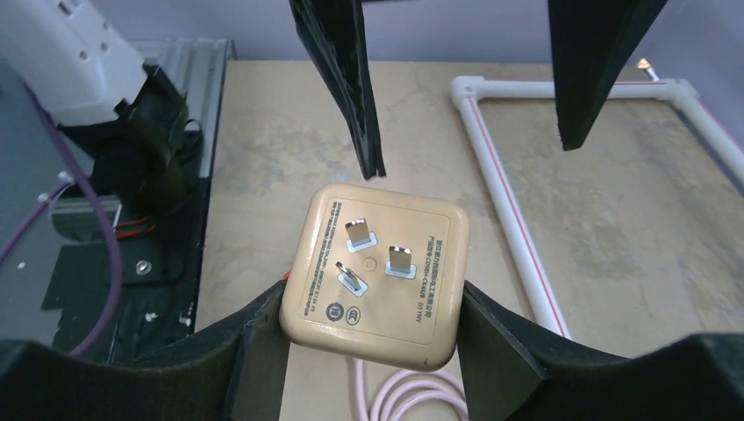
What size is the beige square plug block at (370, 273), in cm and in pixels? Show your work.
Physical span: about 5.4 cm
Edges: (295, 258), (462, 292)
Apparent span = sqrt((462 - 295)^2 + (292 - 258)^2) = 170 px
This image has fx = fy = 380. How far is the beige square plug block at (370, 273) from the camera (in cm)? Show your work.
Depth = focal length * physical span / apparent span = 380 * 5.4 / 170 = 12.1 cm
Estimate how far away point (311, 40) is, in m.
0.134
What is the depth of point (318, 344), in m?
0.116
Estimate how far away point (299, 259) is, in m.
0.125
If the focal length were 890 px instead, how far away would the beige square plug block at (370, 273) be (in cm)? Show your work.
Depth = focal length * physical span / apparent span = 890 * 5.4 / 170 = 28.3 cm
